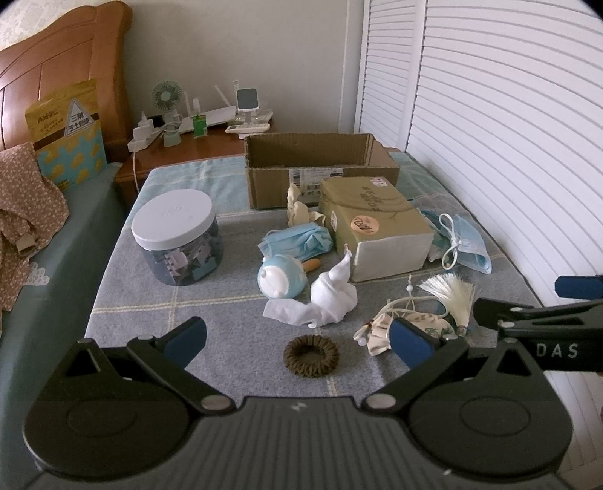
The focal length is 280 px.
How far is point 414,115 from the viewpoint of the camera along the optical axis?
556mm

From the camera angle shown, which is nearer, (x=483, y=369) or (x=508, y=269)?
(x=483, y=369)

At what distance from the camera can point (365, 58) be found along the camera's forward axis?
2.682ft

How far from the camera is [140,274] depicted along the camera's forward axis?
0.310m

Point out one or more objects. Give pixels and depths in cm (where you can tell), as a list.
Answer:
- white lid (177,234): 25.8 cm
- blue doll (281,275): 25.8 cm
- white rolled cloth (332,296): 25.2 cm
- brown hair tie (311,355)
- fan (166,98): 68.3 cm
- crumpled blue mask (298,241): 31.4 cm

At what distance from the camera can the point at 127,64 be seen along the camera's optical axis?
0.711m

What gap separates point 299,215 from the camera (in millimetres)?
355

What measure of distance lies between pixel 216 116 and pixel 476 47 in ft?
2.652

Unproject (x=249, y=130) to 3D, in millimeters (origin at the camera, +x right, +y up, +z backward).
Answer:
(-146, 370, -782)

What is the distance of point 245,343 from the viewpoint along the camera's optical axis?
25.0 cm

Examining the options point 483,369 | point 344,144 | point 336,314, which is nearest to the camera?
point 483,369

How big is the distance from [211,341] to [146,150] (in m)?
0.753

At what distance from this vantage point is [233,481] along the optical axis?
0.036 metres

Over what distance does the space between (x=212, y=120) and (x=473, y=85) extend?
0.783 meters

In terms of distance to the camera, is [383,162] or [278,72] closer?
[383,162]

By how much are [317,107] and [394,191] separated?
0.822m

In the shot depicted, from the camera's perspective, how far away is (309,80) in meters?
0.913

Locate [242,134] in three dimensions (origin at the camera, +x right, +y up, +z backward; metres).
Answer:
(-0.167, 0.360, -0.787)
